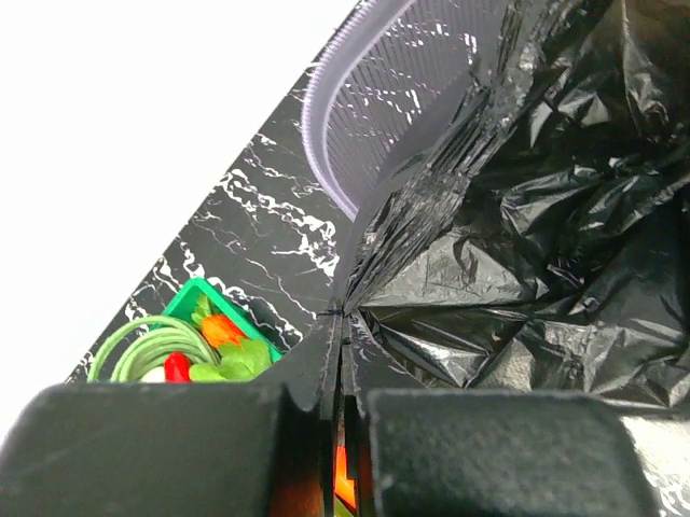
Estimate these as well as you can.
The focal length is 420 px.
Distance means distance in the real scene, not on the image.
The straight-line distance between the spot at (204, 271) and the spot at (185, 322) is 108 millimeters.
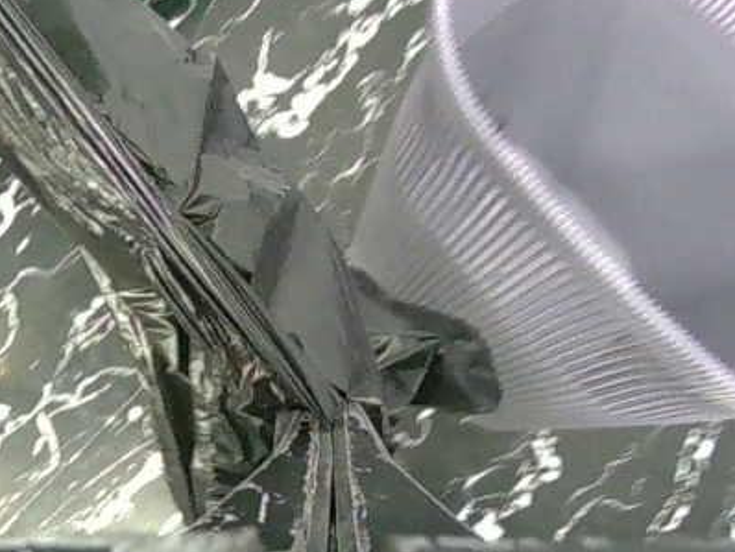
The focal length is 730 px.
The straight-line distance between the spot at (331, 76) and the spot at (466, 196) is 333 millimeters.
